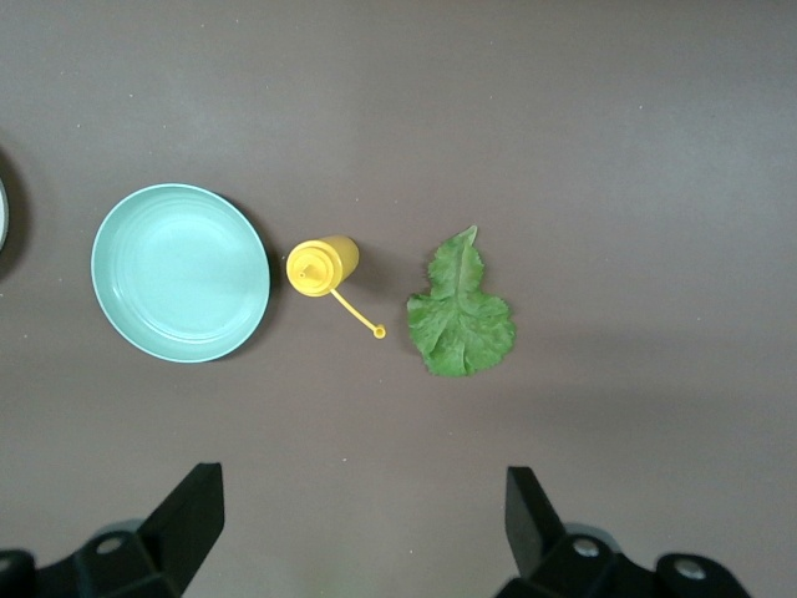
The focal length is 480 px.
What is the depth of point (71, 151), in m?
0.531
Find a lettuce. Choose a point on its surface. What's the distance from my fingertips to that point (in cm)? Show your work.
Where the fingertips would meet: at (369, 476), depth ≈ 16.4 cm
Lettuce: at (462, 313), depth ≈ 54.1 cm
Ahead = object depth − fingertip depth = 54.1 − 16.4 = 37.7 cm
Right of the fingertips ≈ 7.9 cm
Down from the fingertips ≈ -4.6 cm
Straight-line distance = √(ahead² + right² + down²) = √(37.7² + 7.9² + (-4.6)²) = 38.8 cm
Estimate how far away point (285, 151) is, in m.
0.523
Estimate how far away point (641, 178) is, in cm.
51.7
